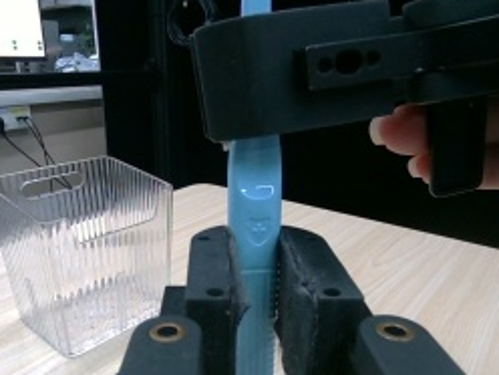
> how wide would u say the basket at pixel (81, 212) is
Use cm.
Somewhere near 12.3 cm.
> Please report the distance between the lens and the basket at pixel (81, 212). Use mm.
It's roughly 370 mm from the lens.
